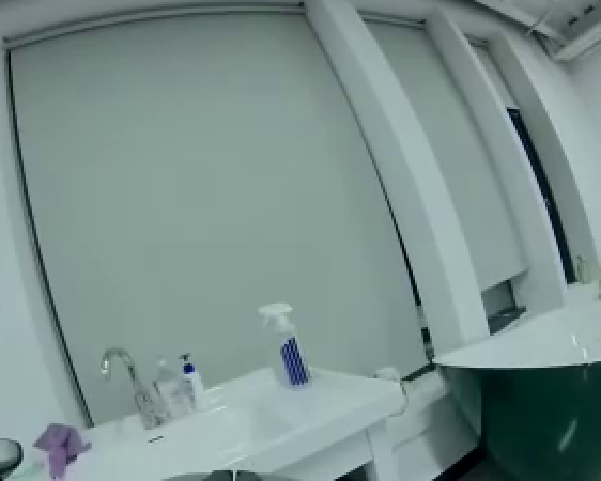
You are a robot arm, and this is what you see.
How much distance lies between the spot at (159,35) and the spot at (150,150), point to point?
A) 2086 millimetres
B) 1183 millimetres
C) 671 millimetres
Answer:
C
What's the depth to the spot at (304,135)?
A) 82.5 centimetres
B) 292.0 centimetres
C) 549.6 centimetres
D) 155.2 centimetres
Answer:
D
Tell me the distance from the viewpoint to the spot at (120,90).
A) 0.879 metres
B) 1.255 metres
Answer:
B
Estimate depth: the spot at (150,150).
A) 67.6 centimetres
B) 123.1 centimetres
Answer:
B
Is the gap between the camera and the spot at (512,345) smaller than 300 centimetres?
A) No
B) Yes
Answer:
B
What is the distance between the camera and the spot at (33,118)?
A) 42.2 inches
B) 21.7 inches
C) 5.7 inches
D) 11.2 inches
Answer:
A
